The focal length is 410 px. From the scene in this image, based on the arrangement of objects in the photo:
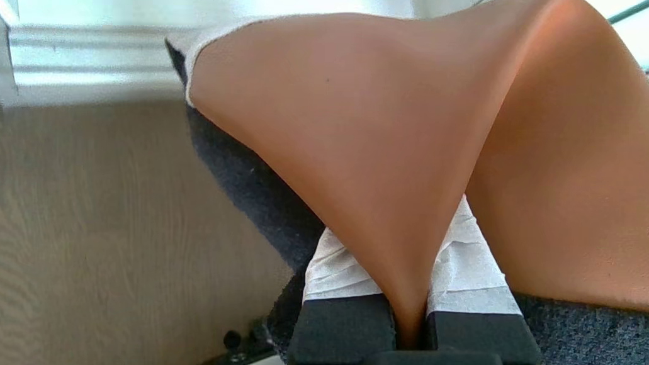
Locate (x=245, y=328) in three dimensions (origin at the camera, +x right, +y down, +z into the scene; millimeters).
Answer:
(-143, 270, 774)

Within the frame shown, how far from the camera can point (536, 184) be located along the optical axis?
4.90 inches

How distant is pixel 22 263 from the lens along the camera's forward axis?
0.668 meters

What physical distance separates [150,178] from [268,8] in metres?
0.385

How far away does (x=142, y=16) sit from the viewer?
2.314 ft

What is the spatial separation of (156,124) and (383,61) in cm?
71.9

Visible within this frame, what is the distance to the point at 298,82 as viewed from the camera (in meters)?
0.128

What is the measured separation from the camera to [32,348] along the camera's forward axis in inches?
25.90

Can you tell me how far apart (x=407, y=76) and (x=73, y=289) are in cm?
73.7

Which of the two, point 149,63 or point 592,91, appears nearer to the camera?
point 592,91

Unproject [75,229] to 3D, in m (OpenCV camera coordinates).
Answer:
(-0.405, 0.076, 0.699)

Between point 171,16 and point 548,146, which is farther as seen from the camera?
point 171,16

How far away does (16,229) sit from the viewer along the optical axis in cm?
67.1

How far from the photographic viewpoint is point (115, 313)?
2.304ft

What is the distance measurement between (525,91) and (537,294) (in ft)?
0.206

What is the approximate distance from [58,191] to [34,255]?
104 mm

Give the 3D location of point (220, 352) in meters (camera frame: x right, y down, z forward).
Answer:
(-0.184, 0.305, 0.754)

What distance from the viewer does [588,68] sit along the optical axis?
0.121 m

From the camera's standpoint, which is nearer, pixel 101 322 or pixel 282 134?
pixel 282 134

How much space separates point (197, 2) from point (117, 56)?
0.167 m

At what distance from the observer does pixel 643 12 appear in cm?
67.8
